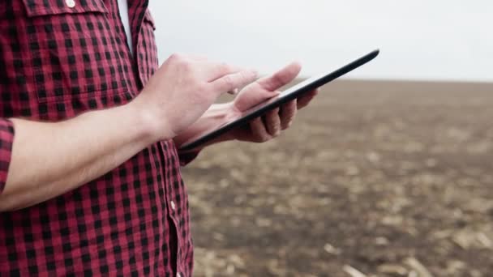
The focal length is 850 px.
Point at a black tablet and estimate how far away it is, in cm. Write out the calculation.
Position in the image: (276, 101)
Opposite edges: (180, 150), (378, 51)
Size in the image = sqrt((378 - 180)^2 + (150 - 51)^2) = 221 px
Real size ≈ 24.0 cm
Distance from the camera = focal length * real size / size in the image = 850 * 24.0 / 221 = 92.3 cm
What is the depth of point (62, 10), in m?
0.833
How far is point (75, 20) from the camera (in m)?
0.839
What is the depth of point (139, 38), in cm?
91.3
